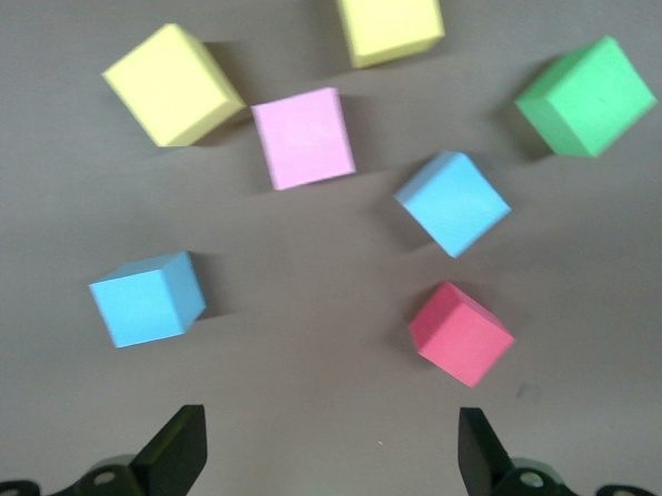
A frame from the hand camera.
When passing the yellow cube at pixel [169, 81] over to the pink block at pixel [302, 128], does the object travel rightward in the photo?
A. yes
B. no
A

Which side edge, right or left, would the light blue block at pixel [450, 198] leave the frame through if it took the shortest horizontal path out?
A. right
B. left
A

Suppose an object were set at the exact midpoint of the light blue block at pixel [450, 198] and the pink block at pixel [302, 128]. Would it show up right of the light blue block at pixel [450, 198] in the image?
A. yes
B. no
B

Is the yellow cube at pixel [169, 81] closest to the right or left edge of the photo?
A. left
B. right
A

